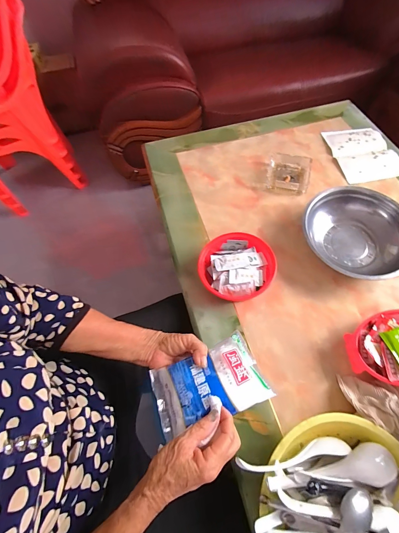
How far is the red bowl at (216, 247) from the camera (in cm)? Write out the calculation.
Opposite edges: (197, 266), (277, 266)
Real size: about 18.4 cm
Size in pixels = 277 - 197 = 80 px
Focal length: about 260 px
Depth = focal length * real size / size in pixels = 260 * 18.4 / 80 = 59.8 cm
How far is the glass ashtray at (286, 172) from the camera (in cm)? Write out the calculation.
Opposite edges: (266, 172), (309, 177)
Real size: about 12.8 cm
Size in pixels = sqrt((309 - 266)^2 + (177 - 172)^2) = 43 px
Depth = focal length * real size / size in pixels = 260 * 12.8 / 43 = 77.4 cm
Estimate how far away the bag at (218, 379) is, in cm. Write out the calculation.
Opposite edges: (157, 408), (255, 363)
Real size: about 16.0 cm
Size in pixels = sqrt((255 - 157)^2 + (408 - 363)^2) = 108 px
Depth = focal length * real size / size in pixels = 260 * 16.0 / 108 = 38.5 cm
